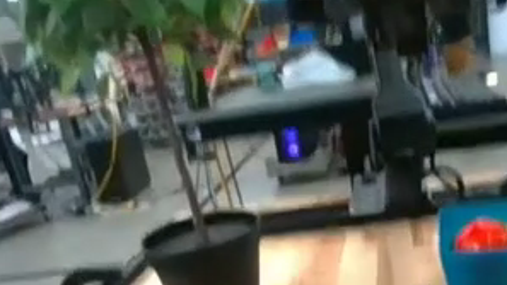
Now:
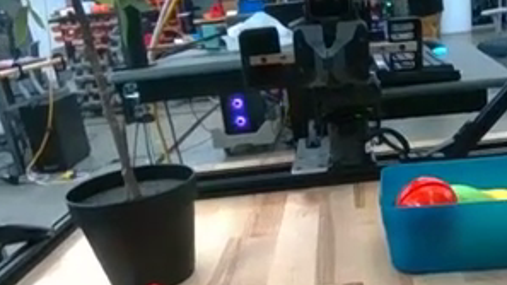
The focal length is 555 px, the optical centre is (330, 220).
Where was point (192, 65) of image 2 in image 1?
[251, 106]
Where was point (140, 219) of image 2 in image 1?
[210, 264]
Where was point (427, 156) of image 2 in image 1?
[484, 193]
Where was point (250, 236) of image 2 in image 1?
[311, 274]
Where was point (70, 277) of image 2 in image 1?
out of view
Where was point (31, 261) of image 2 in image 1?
out of view
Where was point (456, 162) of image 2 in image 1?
out of view
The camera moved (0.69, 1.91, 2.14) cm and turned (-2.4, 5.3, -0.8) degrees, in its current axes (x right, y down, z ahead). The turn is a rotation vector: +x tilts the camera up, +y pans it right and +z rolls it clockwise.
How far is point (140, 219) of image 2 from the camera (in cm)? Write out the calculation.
Match in image 1: (210, 264)
Lens distortion: small
Corrected for the turn = (210, 264) rotated by (2.4, -5.3, 0.8) degrees = (155, 239)
Disparity in y = 239 − 219 = 20 px
Pixels from centre = 239 − 220 = 19 px
Depth = (focal length × move down − pixels from centre × move ahead) ÷ disparity = (555 × 1.91 − 19 × 2.14) ÷ 20 = (1060.05 − 40.66) ÷ 20 = 1019.39 ÷ 20 = 51.0 cm
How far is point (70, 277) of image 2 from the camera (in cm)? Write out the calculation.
Match in image 1: out of view, so can't triangulate
Depth ≈ 60.0 cm
